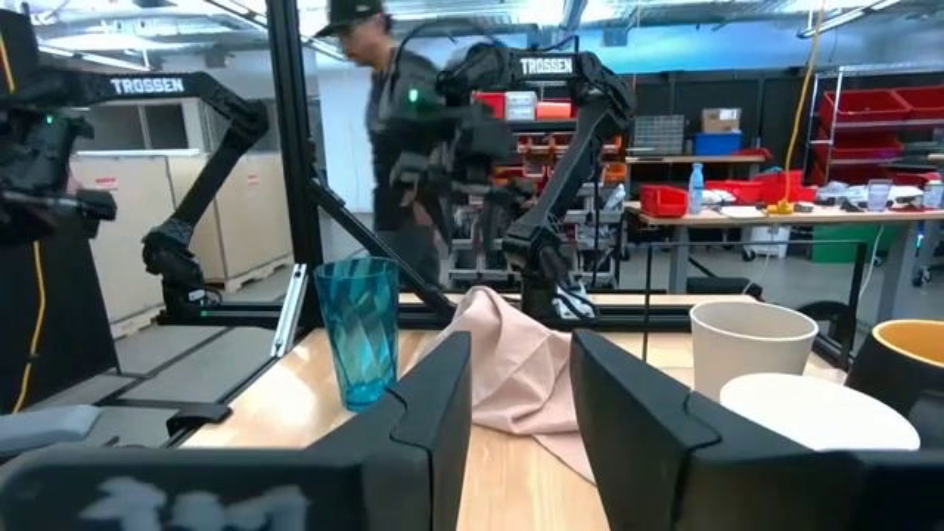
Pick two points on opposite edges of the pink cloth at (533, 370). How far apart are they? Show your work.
True span ≈ 12.5 cm
Edges: (499, 429), (557, 332)
Span in pixels = √((557 − 499)² + (429 − 332)²) = 113 px
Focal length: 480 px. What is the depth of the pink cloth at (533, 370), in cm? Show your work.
Depth = focal length × true span ÷ span in pixels = 480 × 12.5 ÷ 113 = 53.1 cm
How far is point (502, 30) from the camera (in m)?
4.689
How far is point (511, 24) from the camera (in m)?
4.675
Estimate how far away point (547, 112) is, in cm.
223.1
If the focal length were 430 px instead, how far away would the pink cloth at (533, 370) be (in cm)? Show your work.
Depth = focal length × true span ÷ span in pixels = 430 × 12.5 ÷ 113 = 47.6 cm
